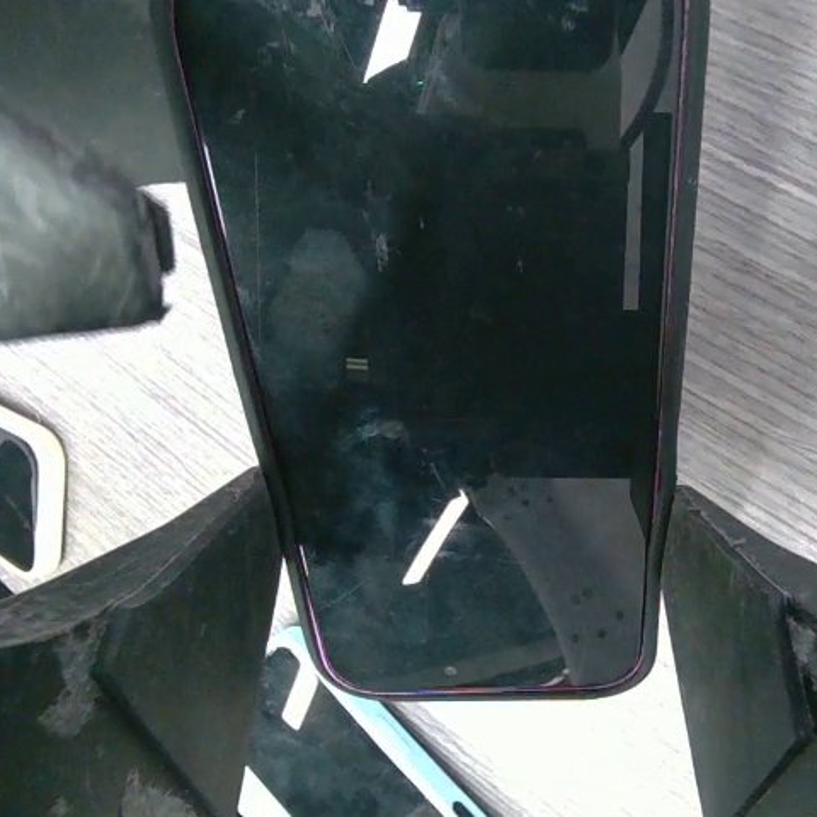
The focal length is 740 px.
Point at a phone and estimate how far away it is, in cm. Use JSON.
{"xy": [441, 186], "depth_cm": 10.7}
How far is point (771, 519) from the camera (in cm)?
19.2
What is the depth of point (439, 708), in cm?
26.0
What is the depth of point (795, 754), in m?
0.08
